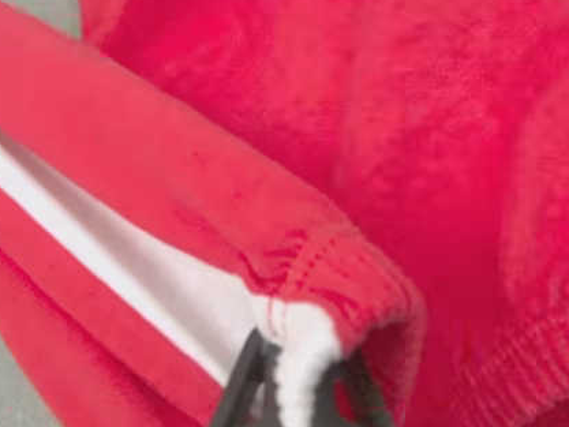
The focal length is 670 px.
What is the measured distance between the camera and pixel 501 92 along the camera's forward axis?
0.186 metres

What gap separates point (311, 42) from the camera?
228 mm

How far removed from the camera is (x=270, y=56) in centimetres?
23.6

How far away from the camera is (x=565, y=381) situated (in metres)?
0.149

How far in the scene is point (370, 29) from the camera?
0.697 ft

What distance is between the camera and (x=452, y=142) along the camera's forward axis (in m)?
0.190

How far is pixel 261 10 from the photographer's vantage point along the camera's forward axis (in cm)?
24.7

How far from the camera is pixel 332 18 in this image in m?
0.226
